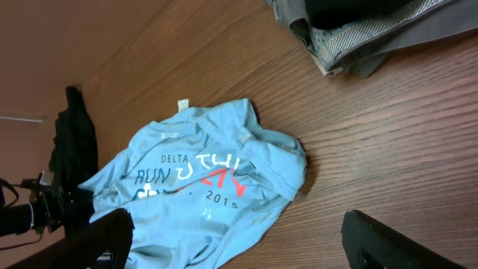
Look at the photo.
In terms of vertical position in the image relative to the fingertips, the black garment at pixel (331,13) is further up.
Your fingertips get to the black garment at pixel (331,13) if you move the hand 7.9 centimetres right, 7.9 centimetres up and 15.7 centimetres forward.
